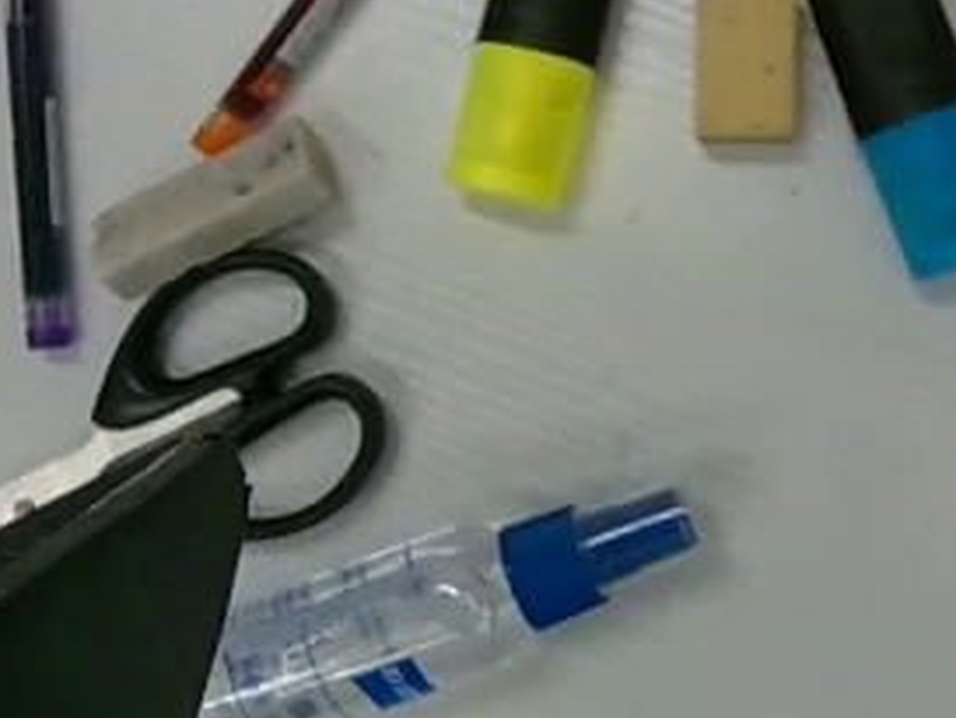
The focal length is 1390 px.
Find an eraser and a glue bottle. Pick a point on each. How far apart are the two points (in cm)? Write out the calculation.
Eraser: pixel (267, 183), depth ≈ 29.7 cm
Glue bottle: pixel (446, 611), depth ≈ 27.9 cm
Gap across the image ≈ 9.7 cm
Depth gap = 29.7 - 27.9 = 1.8 cm
Total distance = sqrt(gap across the image^2 + depth gap^2) = sqrt(9.7^2 + 1.8^2) = 9.9 cm
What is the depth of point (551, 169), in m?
0.30
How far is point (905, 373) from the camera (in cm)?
29.8
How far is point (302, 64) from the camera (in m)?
0.32
